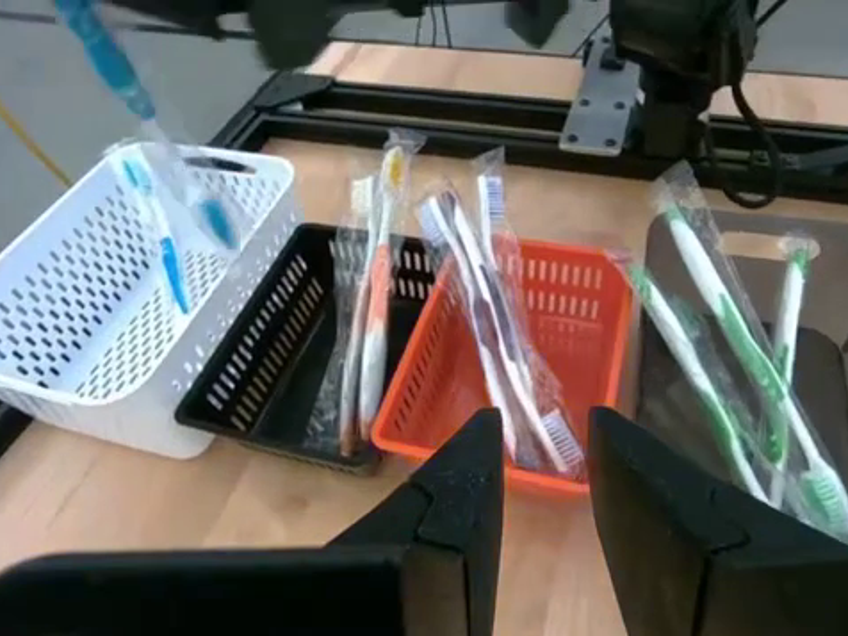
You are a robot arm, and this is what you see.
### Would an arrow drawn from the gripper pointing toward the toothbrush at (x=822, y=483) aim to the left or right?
right

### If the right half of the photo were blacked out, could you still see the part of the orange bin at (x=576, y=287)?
no

